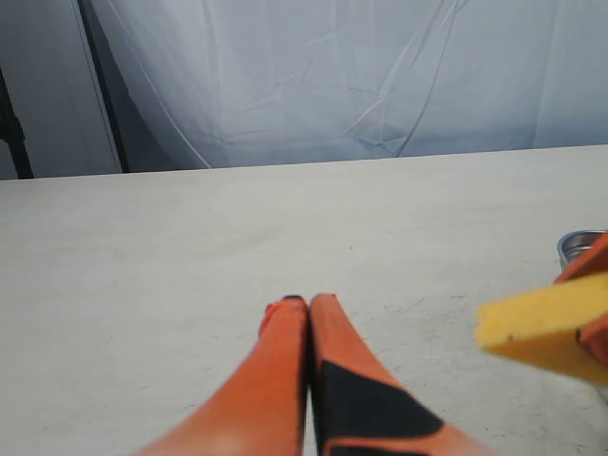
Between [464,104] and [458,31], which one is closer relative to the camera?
[458,31]

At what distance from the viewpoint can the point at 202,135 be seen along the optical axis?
76.3 cm

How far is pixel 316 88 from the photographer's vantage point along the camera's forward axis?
715 millimetres

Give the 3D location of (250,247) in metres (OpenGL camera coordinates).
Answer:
(-0.057, -0.045, -0.511)

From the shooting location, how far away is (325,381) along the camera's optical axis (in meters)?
0.078

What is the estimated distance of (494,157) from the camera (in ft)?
2.272

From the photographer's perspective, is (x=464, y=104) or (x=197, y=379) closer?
(x=197, y=379)

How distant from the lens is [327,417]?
69mm

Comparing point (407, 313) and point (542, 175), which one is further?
point (542, 175)

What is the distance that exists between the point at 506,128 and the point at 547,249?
333 mm

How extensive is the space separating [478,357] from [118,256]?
369 mm

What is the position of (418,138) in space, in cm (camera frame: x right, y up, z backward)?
(18.9, 11.2, -76.2)

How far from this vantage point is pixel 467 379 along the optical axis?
0.345 m

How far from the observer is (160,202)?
613 millimetres

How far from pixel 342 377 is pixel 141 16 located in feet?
2.329

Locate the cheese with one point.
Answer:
[541,323]

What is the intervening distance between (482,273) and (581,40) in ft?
1.495

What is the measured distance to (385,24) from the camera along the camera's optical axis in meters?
0.675
